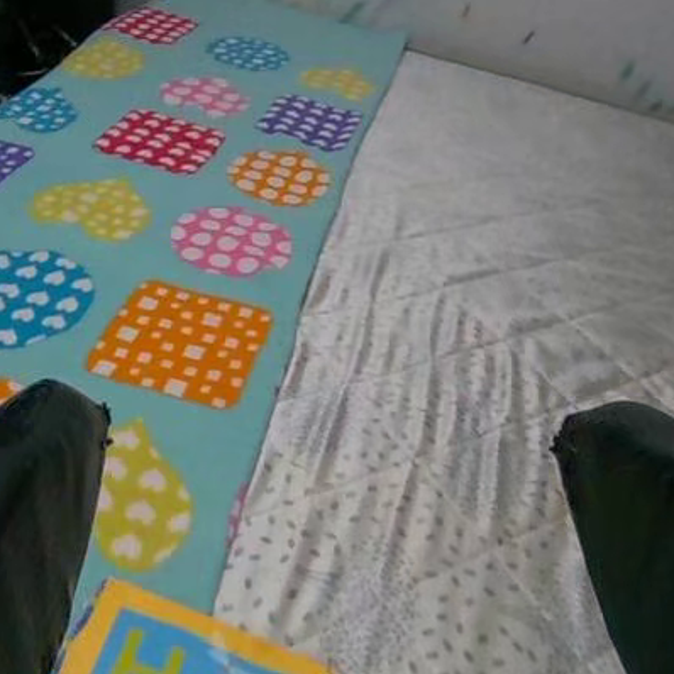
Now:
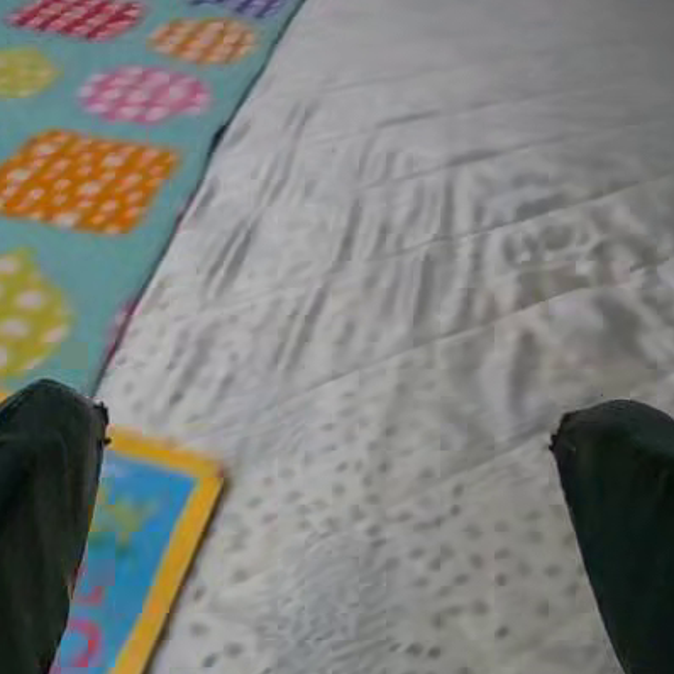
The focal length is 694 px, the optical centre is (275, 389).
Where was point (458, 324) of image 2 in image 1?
[534, 520]
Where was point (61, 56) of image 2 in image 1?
[152, 192]
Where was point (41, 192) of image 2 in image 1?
[150, 354]
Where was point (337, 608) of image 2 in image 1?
out of view
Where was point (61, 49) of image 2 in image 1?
[151, 183]
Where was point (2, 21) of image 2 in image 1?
[92, 147]
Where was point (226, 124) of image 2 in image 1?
[309, 278]
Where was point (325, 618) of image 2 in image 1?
out of view
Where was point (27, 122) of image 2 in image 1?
[129, 270]
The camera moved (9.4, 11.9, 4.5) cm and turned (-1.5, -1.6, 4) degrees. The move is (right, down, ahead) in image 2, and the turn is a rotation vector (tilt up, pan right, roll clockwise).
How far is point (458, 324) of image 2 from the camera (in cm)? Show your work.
Same point in image 1: (534, 520)
Lens distortion: small
Corrected for the turn = (534, 520) rotated by (1.5, 1.6, -4) degrees = (563, 483)
Parallax in y = 483 - 324 = 159 px
Pixels from centre = 483 - 389 = 94 px
Depth = (focal length * move down - pixels from centre * move ahead) / parallax = (694 * 11.9 - 94 * 4.5) / 159 = (8258.6 - 423) / 159 = 7835.6 / 159 = 49.3 cm
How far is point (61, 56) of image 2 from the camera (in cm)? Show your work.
Same point in image 1: (152, 192)
Lens distortion: small
Corrected for the turn = (152, 192) rotated by (1.5, 1.6, -4) degrees = (157, 182)
Parallax in y = 182 - 56 = 126 px
Pixels from centre = 182 - 389 = -207 px
Depth = (focal length * move down - pixels from centre * move ahead) / parallax = (694 * 11.9 - (-207) * 4.5) / 126 = (8258.6 - (-931.5)) / 126 = 9190.1 / 126 = 72.9 cm
